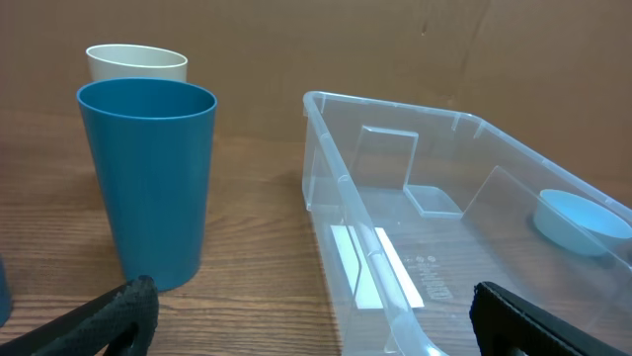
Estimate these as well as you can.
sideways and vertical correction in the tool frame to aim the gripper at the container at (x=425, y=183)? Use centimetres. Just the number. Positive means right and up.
[16.9, -15.7]
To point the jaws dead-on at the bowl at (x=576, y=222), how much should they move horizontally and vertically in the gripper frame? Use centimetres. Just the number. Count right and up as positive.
[25.7, -10.6]
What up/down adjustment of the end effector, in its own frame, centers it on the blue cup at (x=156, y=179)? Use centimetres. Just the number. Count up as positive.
-2.4
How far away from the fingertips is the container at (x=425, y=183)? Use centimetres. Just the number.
44.6
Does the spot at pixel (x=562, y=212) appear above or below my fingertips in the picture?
Above.
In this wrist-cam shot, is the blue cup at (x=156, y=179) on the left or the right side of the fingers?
left
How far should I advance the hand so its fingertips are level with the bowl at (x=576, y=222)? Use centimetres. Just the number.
19.4
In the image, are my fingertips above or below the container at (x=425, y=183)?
Below.
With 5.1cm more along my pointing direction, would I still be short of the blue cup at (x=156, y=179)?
Yes.
